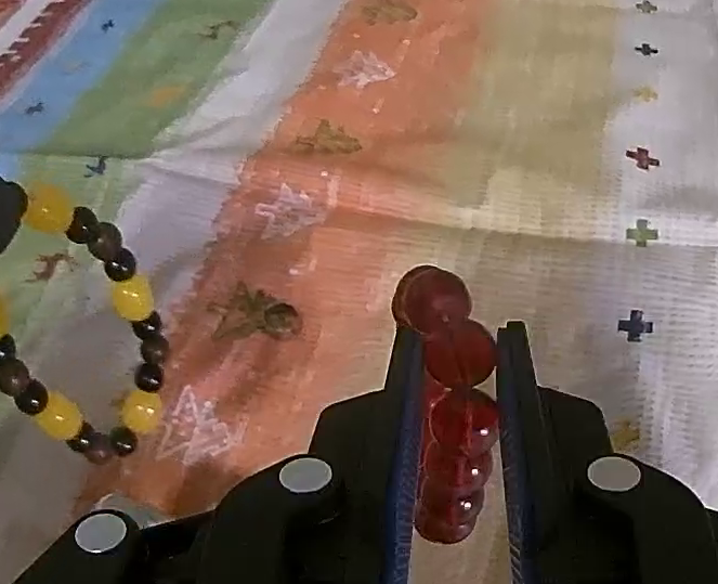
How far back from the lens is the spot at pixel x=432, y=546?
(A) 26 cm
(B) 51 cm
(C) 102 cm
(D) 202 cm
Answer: (A)
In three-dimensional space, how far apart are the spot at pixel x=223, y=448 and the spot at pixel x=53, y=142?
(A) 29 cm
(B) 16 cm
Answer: (A)
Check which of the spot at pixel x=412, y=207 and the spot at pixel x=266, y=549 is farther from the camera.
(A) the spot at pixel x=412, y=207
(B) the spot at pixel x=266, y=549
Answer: (A)
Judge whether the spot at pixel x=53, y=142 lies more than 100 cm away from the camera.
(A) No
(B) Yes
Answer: (A)
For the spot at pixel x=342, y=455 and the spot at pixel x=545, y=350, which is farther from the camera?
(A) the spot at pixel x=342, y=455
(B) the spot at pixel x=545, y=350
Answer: (B)
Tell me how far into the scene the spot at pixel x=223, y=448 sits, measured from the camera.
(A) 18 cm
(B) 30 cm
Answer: (B)
